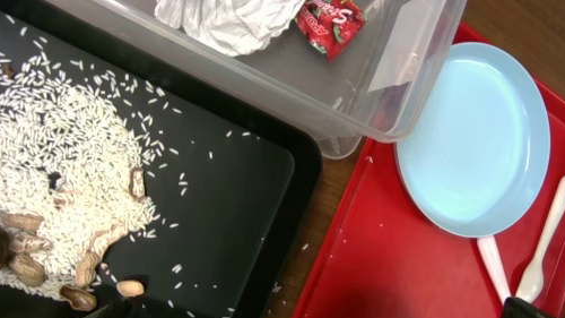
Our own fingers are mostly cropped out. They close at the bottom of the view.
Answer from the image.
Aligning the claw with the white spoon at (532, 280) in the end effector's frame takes 22.6 centimetres to the right and 19.2 centimetres down.
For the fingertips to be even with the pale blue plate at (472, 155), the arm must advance 27.5 centimetres.
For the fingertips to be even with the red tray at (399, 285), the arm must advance 20.0 centimetres.
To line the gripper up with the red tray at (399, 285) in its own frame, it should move 7.1 centimetres to the right and 16.4 centimetres down.
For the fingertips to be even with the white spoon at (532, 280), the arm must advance 24.1 centimetres.
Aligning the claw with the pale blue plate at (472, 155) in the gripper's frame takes 15.0 centimetres to the right and 6.2 centimetres down.
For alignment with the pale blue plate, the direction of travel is right.
